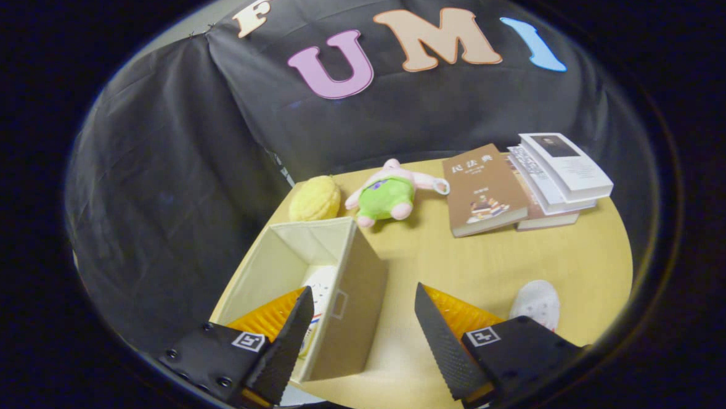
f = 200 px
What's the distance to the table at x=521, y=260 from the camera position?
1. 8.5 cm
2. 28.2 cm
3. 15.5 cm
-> 2
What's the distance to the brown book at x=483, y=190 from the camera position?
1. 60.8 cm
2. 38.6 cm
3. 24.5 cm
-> 2
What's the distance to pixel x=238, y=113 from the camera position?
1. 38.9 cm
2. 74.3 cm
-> 2
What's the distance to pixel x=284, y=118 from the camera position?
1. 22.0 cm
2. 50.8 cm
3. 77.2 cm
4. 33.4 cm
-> 3
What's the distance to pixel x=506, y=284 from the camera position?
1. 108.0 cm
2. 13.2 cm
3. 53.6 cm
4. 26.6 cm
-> 4
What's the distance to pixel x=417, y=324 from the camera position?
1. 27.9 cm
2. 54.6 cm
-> 1
